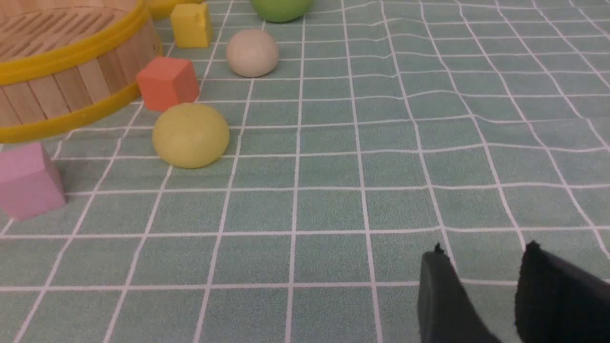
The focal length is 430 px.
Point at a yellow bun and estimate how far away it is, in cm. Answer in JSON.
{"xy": [191, 135], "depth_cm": 31.6}
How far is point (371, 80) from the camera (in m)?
0.412
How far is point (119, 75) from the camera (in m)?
0.385
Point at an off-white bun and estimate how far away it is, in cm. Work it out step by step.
Position in the image: (252, 52)
Endpoints: (226, 53), (279, 53)
Apparent size = 279 - 226 = 53 px
Real size ~ 5.1 cm
Distance = focal length * real size / apparent size = 430 * 5.1 / 53 = 41.4 cm
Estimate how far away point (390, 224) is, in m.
0.278
